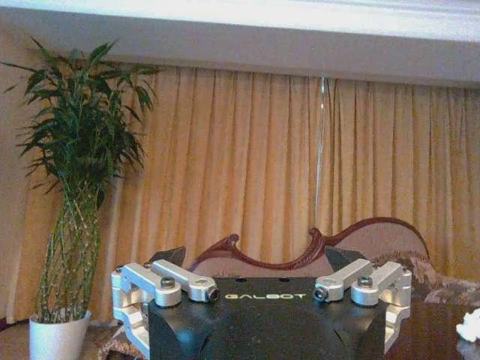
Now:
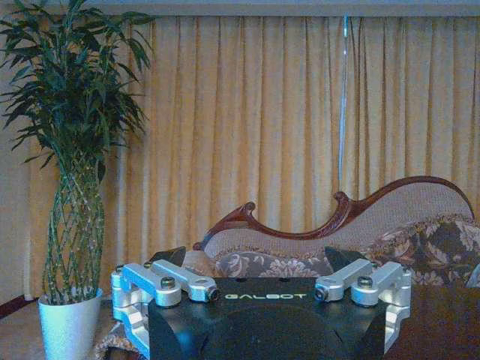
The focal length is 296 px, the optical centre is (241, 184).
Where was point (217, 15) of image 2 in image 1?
[213, 69]
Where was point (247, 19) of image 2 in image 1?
[240, 74]
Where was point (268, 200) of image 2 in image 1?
[251, 234]
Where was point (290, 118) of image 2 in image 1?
[273, 161]
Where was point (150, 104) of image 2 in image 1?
[148, 142]
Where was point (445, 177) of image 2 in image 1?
[407, 220]
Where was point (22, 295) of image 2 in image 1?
[4, 318]
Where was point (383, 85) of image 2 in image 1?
[354, 136]
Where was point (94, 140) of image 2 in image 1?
[99, 171]
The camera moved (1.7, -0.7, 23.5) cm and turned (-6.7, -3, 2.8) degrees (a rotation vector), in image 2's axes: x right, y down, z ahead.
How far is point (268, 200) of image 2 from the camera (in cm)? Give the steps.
Same point in image 1: (251, 234)
Lens distortion: small
Without the rotation = (251, 234) rotated by (6.7, 3, -2.8) degrees = (268, 198)
Parallax in y = 198 - 200 = -2 px, too small to triangulate
Depth by eye ~ 232.8 cm
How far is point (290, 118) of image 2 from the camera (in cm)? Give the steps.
Same point in image 1: (273, 161)
Lens distortion: small
Without the rotation = (273, 161) rotated by (6.7, 3, -2.8) degrees = (287, 123)
Parallax in y = 123 - 118 = 5 px, too small to triangulate
Depth by eye ~ 231.3 cm
